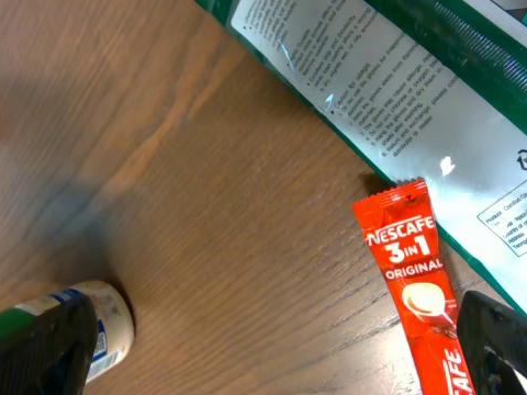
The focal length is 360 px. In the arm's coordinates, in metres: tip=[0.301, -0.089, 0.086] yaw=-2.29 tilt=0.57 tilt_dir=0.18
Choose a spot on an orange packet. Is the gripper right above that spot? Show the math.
Orange packet: pixel (395, 213)
Going straight down, the gripper lands at: (358, 249)
Gap right in the picture ≈ 0.020 m
Gap up in the picture ≈ 0.021 m
Picture right, in the arm's axes = (cos(yaw), sin(yaw)) = (cos(-2.29), sin(-2.29)) = (-0.659, -0.752)
Picture up, in the arm's axes = (-sin(yaw), cos(yaw)) = (0.752, -0.659)
Move = gap right × picture right + gap up × picture up = 0.020 × (-0.659, -0.752) + 0.021 × (0.752, -0.659) = (0.003, -0.029) m
Goal = tip + move = (0.301, -0.089) + (0.003, -0.029) = (0.304, -0.118) m
Distance to move = √(0.003² + (-0.029)²) = 0.029 m
Lined up (within 0.02 m)? 0.029 ≥ 0.02, so no
